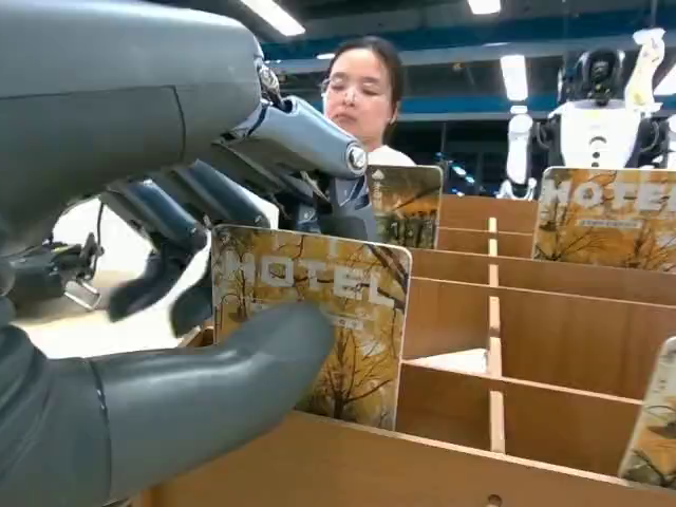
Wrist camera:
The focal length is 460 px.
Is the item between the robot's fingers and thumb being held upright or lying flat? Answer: It is being held upright.
From the camera's point of view, is pixel (604, 139) more than 100 centimeters away? Return a boolean. Answer: True
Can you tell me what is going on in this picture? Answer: A grey robotic hand holds a card showing autumn trees over a wooden rack with dividers, while a person and a white robot are visible in the background.
checking depth order, the spot at (559, 338) or pixel (388, 194) nearer the camera? Answer: spot at (559, 338)
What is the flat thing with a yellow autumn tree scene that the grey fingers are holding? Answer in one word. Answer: Card
the depth at pixel (611, 94)? Give it in cm. No need to be exact. Answer: 230
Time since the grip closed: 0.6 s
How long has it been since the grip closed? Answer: It has been 0.6 s since the grip closed.
